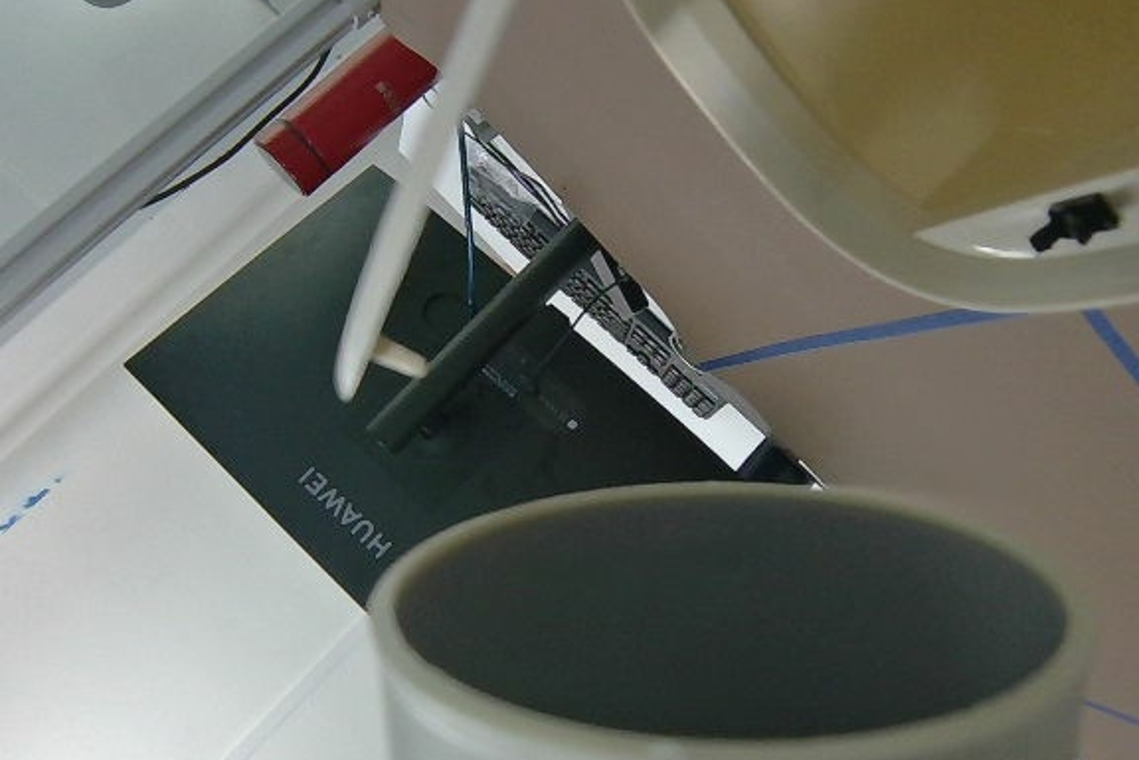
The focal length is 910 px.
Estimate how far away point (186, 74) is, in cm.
65.8
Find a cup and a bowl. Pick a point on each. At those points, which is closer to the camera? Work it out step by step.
Cup: at (732, 644), depth ≈ 14.9 cm
Bowl: at (950, 129), depth ≈ 19.2 cm
Comparison: 14.9 < 19.2
Answer: cup
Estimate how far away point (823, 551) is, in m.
0.145
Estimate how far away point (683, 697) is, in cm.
14.7
